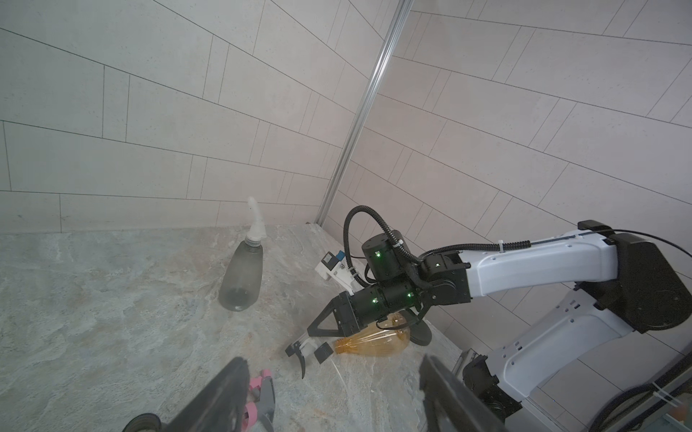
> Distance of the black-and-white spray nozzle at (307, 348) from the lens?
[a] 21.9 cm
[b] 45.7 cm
b
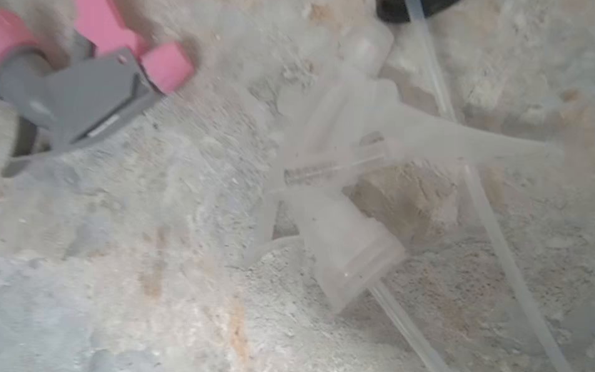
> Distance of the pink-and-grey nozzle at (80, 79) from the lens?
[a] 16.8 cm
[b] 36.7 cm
a
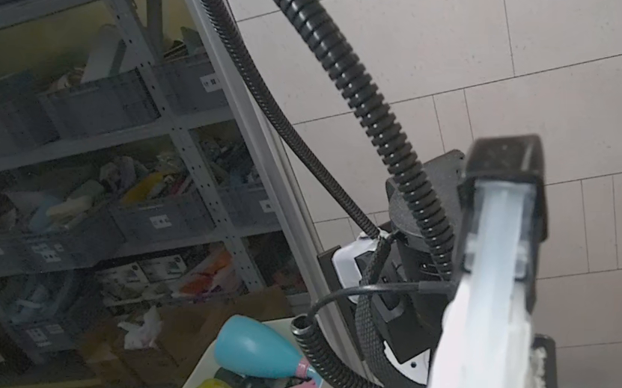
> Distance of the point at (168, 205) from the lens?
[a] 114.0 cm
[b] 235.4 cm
b
